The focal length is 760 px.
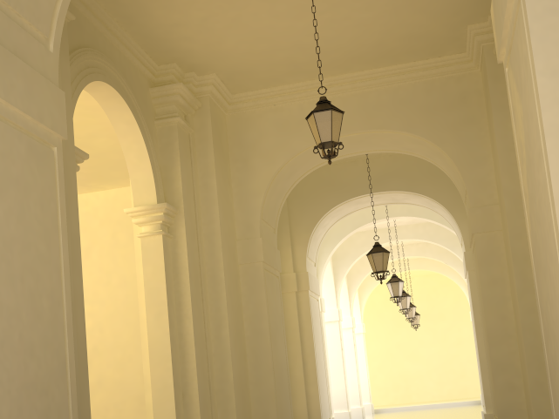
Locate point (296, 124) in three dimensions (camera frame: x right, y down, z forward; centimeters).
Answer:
(29, -149, 1370)

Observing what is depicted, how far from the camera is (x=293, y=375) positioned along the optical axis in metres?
17.1

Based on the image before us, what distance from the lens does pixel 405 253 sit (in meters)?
30.2

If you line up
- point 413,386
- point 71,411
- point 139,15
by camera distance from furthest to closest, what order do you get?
point 413,386 → point 139,15 → point 71,411

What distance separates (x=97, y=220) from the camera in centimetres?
1912

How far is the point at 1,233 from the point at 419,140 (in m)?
9.29

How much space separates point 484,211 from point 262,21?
470 cm

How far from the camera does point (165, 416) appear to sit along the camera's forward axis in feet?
35.8

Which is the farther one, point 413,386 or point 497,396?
point 413,386

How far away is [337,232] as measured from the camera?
23094mm

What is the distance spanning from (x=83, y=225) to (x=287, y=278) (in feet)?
18.0

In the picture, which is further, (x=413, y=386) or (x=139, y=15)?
(x=413, y=386)

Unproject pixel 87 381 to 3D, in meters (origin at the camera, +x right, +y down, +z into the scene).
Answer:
(-2.01, 1.80, 7.85)

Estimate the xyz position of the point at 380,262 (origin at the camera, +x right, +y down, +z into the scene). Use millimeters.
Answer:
(2068, 1094, 15599)

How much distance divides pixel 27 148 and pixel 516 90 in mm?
3605

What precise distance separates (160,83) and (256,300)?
13.0ft

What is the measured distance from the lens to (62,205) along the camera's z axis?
249 inches

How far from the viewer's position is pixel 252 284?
13.2m

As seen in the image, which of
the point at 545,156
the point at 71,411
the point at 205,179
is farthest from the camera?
the point at 205,179

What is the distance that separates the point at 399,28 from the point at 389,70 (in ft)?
4.61

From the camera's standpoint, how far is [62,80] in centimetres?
846

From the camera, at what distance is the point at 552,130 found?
4268 mm
